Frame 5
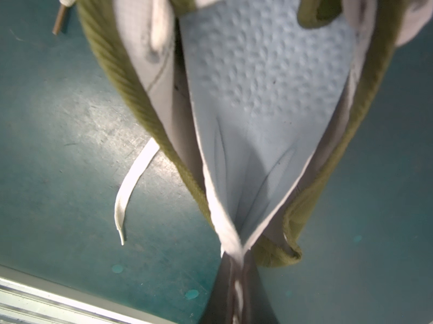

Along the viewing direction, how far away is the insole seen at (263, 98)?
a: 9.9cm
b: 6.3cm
a: 9.9cm
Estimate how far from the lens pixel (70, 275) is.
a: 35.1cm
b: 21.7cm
b: 21.7cm
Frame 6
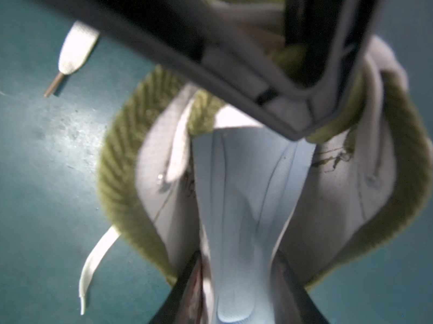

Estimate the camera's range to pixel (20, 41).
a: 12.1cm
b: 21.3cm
a: 12.1cm
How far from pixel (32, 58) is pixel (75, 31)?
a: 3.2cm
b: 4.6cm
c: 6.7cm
a: 3.2cm
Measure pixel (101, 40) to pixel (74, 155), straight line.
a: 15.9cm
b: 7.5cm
b: 7.5cm
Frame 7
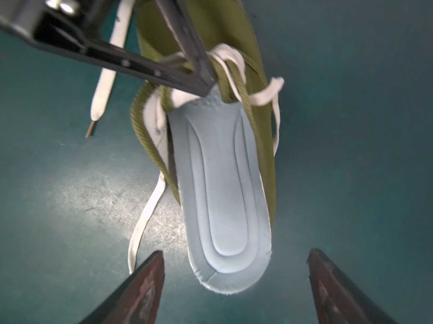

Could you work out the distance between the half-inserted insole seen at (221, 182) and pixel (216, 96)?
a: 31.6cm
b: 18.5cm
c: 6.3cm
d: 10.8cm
c: 6.3cm
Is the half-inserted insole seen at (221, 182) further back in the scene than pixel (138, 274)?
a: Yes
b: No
a: Yes
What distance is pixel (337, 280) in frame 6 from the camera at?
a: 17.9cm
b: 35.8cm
a: 17.9cm
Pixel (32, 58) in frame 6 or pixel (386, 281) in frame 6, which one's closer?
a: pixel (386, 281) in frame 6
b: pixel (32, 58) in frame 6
b: pixel (32, 58) in frame 6
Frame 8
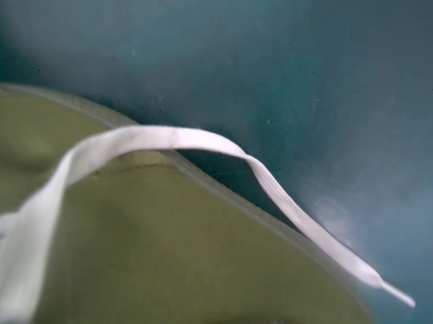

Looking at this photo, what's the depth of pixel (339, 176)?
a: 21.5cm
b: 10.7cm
b: 10.7cm
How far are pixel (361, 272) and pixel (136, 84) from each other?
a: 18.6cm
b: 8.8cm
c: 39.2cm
a: 18.6cm
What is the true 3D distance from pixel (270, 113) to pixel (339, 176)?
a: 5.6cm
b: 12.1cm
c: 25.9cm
a: 5.6cm
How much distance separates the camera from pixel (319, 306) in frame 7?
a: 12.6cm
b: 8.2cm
b: 8.2cm
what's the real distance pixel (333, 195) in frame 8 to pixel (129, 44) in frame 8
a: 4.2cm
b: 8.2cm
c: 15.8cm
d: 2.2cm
c: 15.8cm
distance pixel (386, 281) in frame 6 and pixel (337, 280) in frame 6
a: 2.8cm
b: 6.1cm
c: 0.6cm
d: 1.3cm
b: 6.1cm
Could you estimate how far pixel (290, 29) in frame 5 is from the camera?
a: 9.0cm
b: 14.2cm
a: 9.0cm
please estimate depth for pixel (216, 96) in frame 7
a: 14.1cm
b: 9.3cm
a: 14.1cm
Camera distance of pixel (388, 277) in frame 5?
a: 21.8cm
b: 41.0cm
a: 21.8cm
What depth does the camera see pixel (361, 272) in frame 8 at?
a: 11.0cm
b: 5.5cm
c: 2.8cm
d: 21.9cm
a: 11.0cm
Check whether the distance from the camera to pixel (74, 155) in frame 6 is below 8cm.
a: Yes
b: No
b: No
